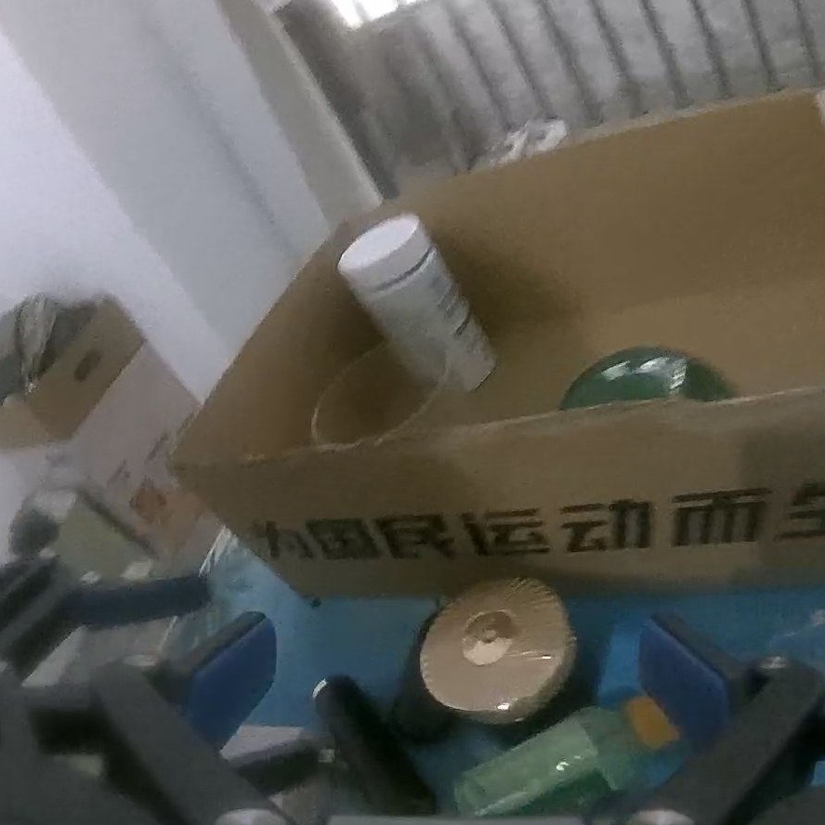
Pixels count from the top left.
The width across the white bottle at (396,272) works out to 5 cm.
The overall length of the white bottle at (396,272) works out to 11 cm.
The straight-line distance between the white bottle at (396,272) and the box at (721,234) is 19 cm.
